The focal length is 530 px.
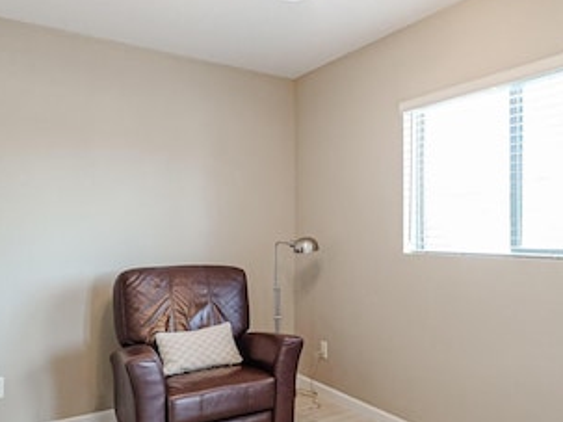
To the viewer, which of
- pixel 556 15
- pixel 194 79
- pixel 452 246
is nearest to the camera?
pixel 556 15

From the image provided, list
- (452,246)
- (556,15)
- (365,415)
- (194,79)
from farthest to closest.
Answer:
(194,79), (365,415), (452,246), (556,15)

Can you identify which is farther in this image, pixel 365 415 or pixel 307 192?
pixel 307 192

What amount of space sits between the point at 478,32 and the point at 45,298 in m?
2.97

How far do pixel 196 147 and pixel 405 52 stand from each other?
1.68m

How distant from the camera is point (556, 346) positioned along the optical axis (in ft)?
7.07

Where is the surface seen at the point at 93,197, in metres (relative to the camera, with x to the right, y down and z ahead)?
(-1.13, -0.08, 3.76)

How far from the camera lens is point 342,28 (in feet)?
10.8

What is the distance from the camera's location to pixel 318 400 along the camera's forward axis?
3.89 m

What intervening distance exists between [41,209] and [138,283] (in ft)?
2.46

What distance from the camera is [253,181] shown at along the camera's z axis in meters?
4.26

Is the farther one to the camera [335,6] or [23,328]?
[23,328]

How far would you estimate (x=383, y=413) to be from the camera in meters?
3.28

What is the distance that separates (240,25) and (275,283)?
190 cm

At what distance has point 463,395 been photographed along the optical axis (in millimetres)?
2676

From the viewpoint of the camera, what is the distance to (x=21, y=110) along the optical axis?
3620mm

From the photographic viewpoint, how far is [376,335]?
11.1ft

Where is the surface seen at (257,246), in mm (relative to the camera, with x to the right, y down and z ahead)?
(-147, 277, 4257)

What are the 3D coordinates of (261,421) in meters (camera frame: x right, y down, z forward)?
(-0.09, 1.14, 2.95)

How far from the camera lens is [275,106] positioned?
14.3 feet

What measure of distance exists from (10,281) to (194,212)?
3.73ft

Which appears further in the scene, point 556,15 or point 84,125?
point 84,125

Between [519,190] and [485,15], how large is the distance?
0.92 meters
